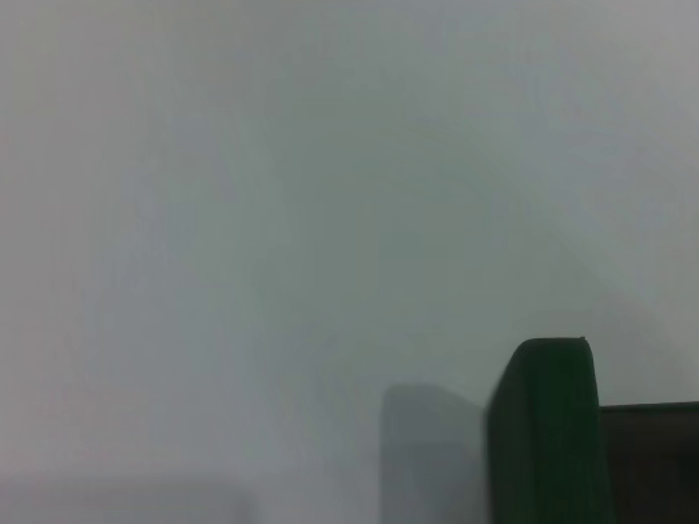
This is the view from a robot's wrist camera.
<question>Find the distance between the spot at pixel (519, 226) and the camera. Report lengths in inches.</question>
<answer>~11.7 in</answer>
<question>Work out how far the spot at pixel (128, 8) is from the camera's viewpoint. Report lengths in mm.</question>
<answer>~336 mm</answer>
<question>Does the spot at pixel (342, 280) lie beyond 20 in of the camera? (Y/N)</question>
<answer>N</answer>
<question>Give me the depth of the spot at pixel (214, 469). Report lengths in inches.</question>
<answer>~10.0 in</answer>
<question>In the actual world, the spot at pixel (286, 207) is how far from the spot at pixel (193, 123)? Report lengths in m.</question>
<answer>~0.051 m</answer>
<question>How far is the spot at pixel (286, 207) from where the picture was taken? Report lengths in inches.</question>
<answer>~11.7 in</answer>
